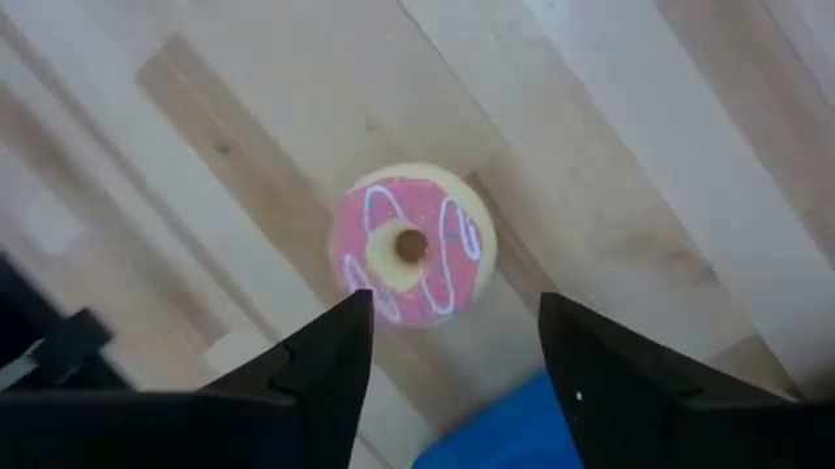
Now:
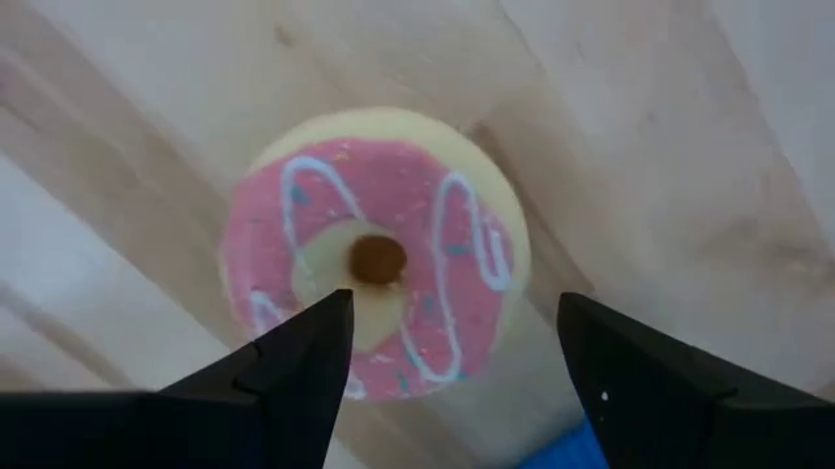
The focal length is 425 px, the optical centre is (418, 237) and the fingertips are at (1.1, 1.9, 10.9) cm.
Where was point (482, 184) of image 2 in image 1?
[464, 201]
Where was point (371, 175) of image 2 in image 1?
[409, 195]
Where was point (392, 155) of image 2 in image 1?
[420, 186]
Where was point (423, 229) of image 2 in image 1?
[434, 224]
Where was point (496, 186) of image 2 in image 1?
[473, 204]
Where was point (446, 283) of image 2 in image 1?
[446, 254]
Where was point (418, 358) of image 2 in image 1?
[430, 298]
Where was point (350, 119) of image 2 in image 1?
[402, 167]
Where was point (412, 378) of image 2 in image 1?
[427, 310]
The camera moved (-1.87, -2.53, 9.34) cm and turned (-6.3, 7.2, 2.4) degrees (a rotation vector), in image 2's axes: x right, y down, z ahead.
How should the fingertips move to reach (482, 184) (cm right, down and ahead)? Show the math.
In image 1: (464, 201)
Lens distortion: small
Corrected for the turn = (464, 201) rotated by (6.3, -7.2, -2.4) degrees = (408, 153)
Disparity in x = 408 - 482 = -74 px
Pixels from centre = 408 - 418 = -10 px
Depth = (focal length * move right - pixels from centre * move ahead) / disparity = (425 * (-1.87) - (-10) * 9.34) / (-74) = (-794.75 - (-93.4)) / (-74) = -701.35 / (-74) = 9.5 cm
Right of the camera = (x - centre x) * depth / focal length = (482 - 418) * 9.5 / 425 = 1.4 cm
Down from the camera = (y - centre y) * depth / focal length = (184 - 237) * 9.5 / 425 = -1.2 cm
Offset = (right, down, depth) - fingertips = (1.4, -1.2, 9.5) - (1.1, 1.9, 10.9) = (0.3, -3.1, -1.4) cm
If I closed now, would that point be between the fingertips? no
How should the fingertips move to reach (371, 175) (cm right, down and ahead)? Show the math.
In image 1: (409, 195)
Lens distortion: small
Corrected for the turn = (409, 195) rotated by (6.3, -7.2, -2.4) degrees = (352, 148)
Disparity in y = 148 - 175 = -27 px
Pixels from centre = 148 - 237 = -89 px
Depth = (focal length * move down - pixels from centre * move ahead) / disparity = (425 * (-2.53) - (-89) * 9.34) / (-27) = (-1075.25 - (-831.26)) / (-27) = -243.99 / (-27) = 9.0 cm
Right of the camera = (x - centre x) * depth / focal length = (371 - 418) * 9.0 / 425 = -1.0 cm
Down from the camera = (y - centre y) * depth / focal length = (175 - 237) * 9.0 / 425 = -1.3 cm
Offset = (right, down, depth) - fingertips = (-1.0, -1.3, 9.0) - (1.1, 1.9, 10.9) = (-2.1, -3.2, -1.9) cm
If I closed now, would that point be between the fingertips? no
